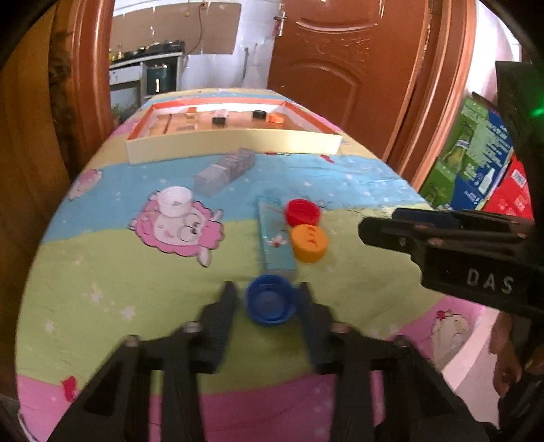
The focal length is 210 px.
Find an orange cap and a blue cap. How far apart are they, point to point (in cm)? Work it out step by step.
Orange cap: at (308, 240), depth ≈ 15.1 cm
Blue cap: at (271, 301), depth ≈ 11.8 cm
Gap in the image plane ≈ 4.4 cm
Depth gap = 15.1 - 11.8 = 3.3 cm
Straight-line distance = √(gap in the image plane² + depth gap²) = √(4.4² + 3.3²) = 5.5 cm
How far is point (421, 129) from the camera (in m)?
0.483
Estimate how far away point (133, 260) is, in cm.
12.7
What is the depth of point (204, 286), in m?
0.125
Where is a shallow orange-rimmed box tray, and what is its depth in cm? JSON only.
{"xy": [301, 134], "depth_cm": 25.9}
